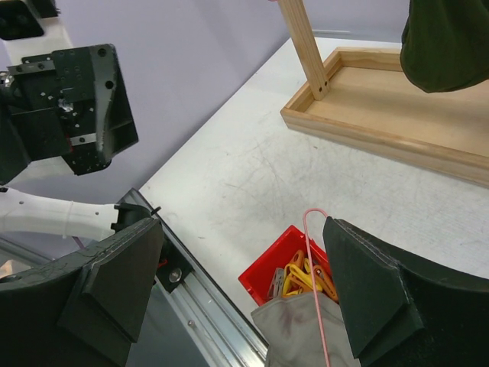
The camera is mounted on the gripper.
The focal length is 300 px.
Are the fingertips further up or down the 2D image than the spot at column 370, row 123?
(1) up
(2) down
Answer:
2
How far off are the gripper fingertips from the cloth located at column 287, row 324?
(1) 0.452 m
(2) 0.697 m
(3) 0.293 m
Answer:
3
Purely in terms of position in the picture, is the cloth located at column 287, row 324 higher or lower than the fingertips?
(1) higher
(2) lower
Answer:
2
